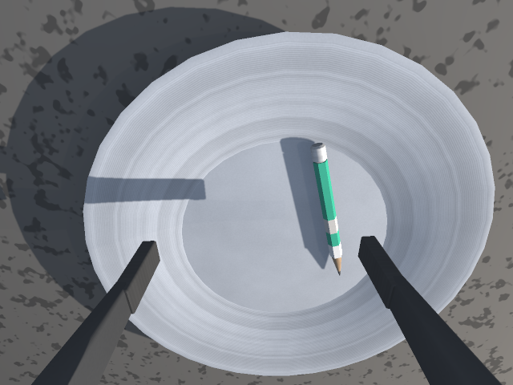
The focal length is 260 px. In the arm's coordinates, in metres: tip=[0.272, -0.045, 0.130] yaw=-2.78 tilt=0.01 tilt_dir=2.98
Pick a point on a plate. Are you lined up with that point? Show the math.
Plate: pixel (260, 207)
Spot straight below the gripper: (257, 210)
Gap right in the picture ≈ 0.002 m
Gap up in the picture ≈ 0.002 m
Picture right, in the arm's axes = (cos(yaw), sin(yaw)) = (cos(-2.78), sin(-2.78)) = (-0.935, -0.354)
Picture up, in the arm's axes = (-sin(yaw), cos(yaw)) = (0.354, -0.935)
Move = gap right × picture right + gap up × picture up = 0.002 × (-0.935, -0.354) + 0.002 × (0.354, -0.935) = (-0.001, -0.003) m
Goal = tip + move = (0.272, -0.045) + (-0.001, -0.003) = (0.271, -0.048) m
Length of the move = √((-0.001)² + (-0.003)²) = 0.003 m
Lined up (within 0.02 m)? 0.003 < 0.02, so yes
